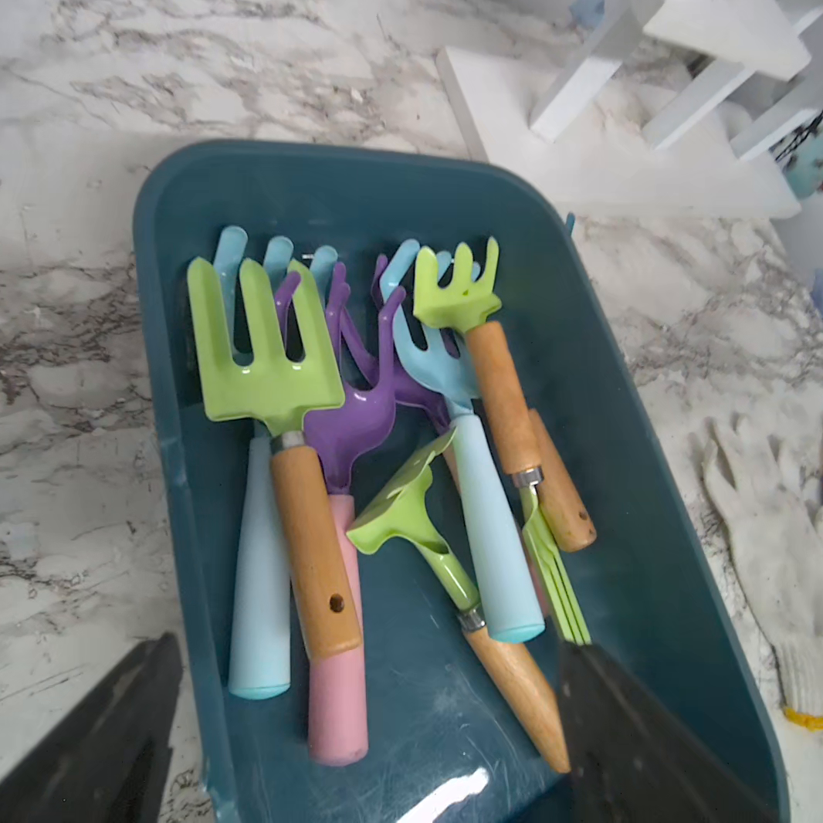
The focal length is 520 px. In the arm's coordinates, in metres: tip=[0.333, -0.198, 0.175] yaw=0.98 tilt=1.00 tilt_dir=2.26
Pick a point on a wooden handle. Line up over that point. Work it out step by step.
Wooden handle: pixel (314, 554)
Where the gripper would land: (225, 657)
Offset right in the picture: about 0.026 m
Offset up in the picture: about 0.034 m
Picture right, in the arm's axes = (cos(yaw), sin(yaw)) = (cos(0.98), sin(0.98)) = (0.557, 0.830)
Picture up, in the arm's axes = (-sin(yaw), cos(yaw)) = (-0.830, 0.557)
Move = offset right * picture right + offset up * picture up = 0.026 * (0.557, 0.830) + 0.034 * (-0.830, 0.557) = (-0.014, 0.041) m
New position = tip + move = (0.333, -0.198) + (-0.014, 0.041) = (0.319, -0.157) m
Distance to move = sqrt((-0.014)^2 + 0.041^2) = 0.043 m
Lined up before the move (within 0.02 m)? 0.043 >= 0.02, so no
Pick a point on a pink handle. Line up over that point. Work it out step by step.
Pink handle: pixel (340, 695)
Where the gripper would land: (225, 657)
Offset right in the picture: about 0.046 m
Offset up in the picture: about -0.013 m
Picture right, in the arm's axes = (cos(yaw), sin(yaw)) = (cos(0.98), sin(0.98)) = (0.557, 0.830)
Picture up, in the arm's axes = (-sin(yaw), cos(yaw)) = (-0.830, 0.557)
Move = offset right * picture right + offset up * picture up = 0.046 * (0.557, 0.830) + (-0.013) * (-0.830, 0.557) = (0.036, 0.031) m
New position = tip + move = (0.333, -0.198) + (0.036, 0.031) = (0.369, -0.167) m
Distance to move = sqrt(0.036^2 + 0.031^2) = 0.048 m
Lined up before the move (within 0.02 m)? 0.048 >= 0.02, so no
